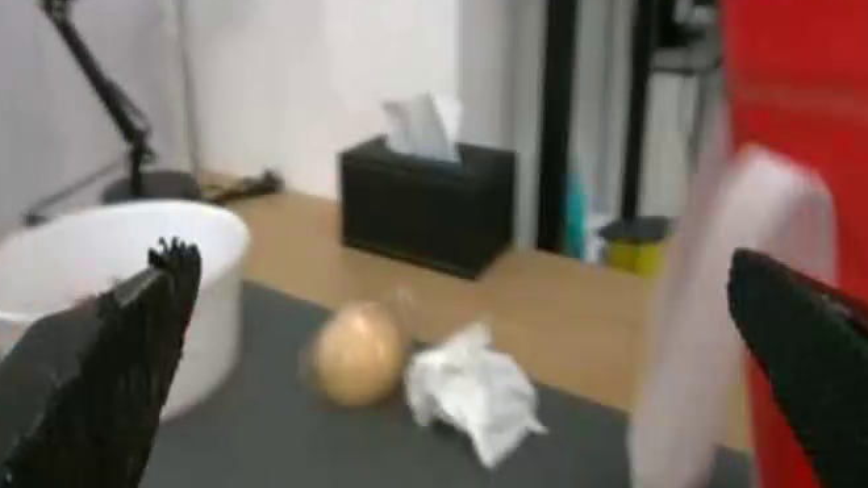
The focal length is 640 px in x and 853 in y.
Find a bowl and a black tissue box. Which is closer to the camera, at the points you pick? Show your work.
Bowl: at (50, 266), depth ≈ 62.5 cm
Black tissue box: at (432, 213), depth ≈ 76.7 cm
Compare the depths: 62.5 < 76.7
Closer to the camera: bowl
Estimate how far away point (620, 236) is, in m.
1.064
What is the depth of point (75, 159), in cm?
126.4
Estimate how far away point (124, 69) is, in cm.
112.3
